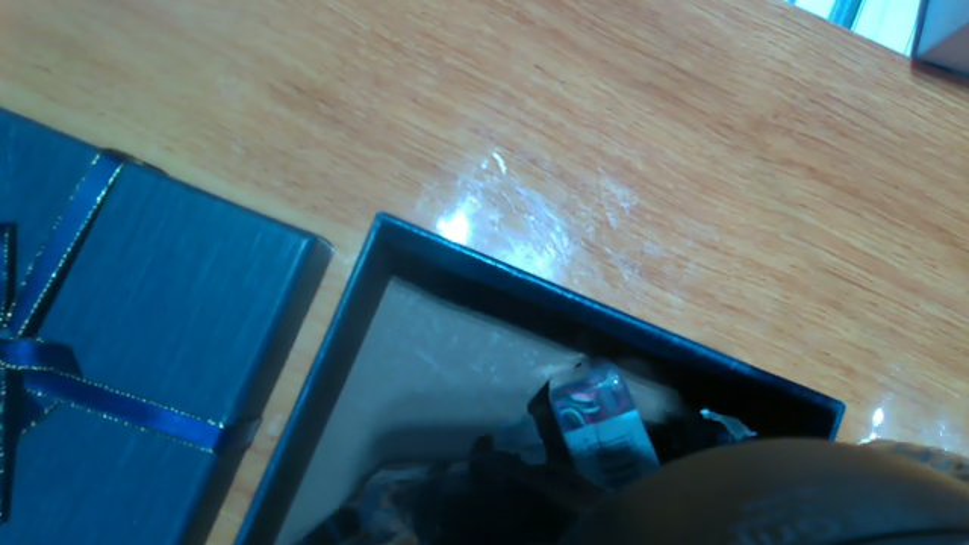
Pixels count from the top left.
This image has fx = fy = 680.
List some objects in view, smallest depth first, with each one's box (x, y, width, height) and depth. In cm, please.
small clear plastic package: [550, 360, 109, 130], 21.2 cm
open dark blue box: [0, 111, 332, 434], 22.8 cm
open dark blue box: [238, 213, 607, 332], 26.2 cm

